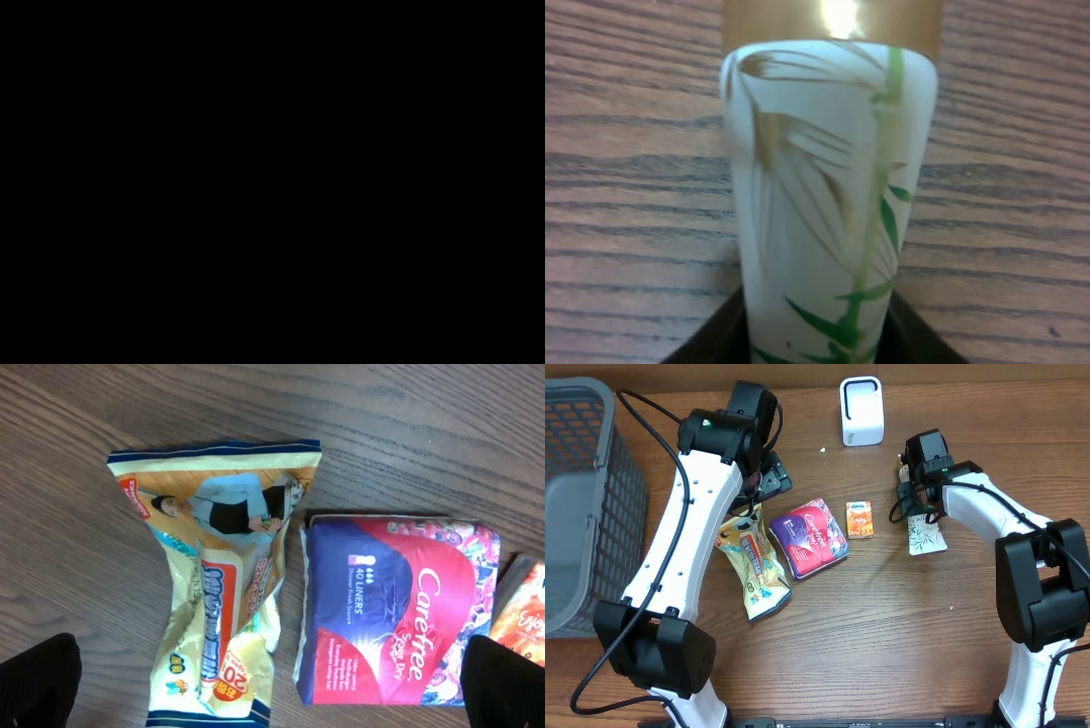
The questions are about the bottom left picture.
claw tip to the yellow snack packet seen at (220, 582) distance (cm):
11.7
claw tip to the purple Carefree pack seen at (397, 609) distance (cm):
15.7
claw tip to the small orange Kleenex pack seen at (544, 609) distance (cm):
26.5
